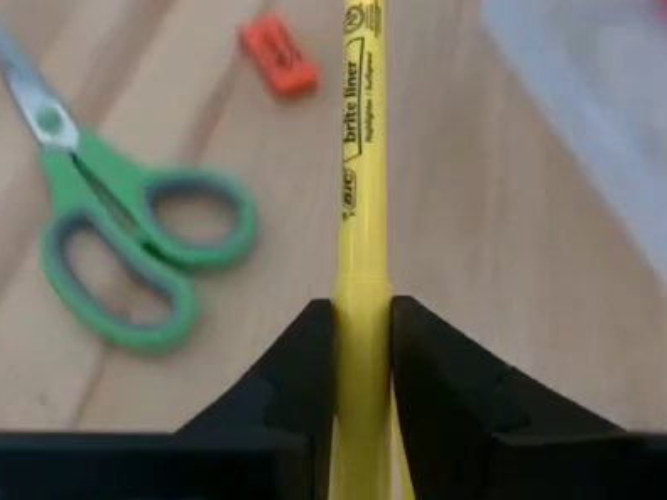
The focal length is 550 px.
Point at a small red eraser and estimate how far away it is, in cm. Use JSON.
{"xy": [289, 71], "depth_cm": 24.2}
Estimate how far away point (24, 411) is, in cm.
17.7
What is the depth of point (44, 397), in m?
0.18
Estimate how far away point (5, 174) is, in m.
0.22
